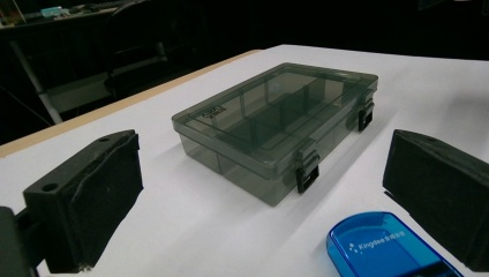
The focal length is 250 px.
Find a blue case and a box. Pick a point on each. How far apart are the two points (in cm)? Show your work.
Blue case: at (386, 247), depth ≈ 14.3 cm
Box: at (277, 124), depth ≈ 27.6 cm
Gap across the image ≈ 9.1 cm
Depth gap = 27.6 − 14.3 = 13.3 cm
Straight-line distance = √(gap across the image² + depth gap²) = √(9.1² + 13.3²) = 16.1 cm
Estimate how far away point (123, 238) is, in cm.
19.2
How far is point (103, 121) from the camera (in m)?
0.37
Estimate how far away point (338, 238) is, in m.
0.15
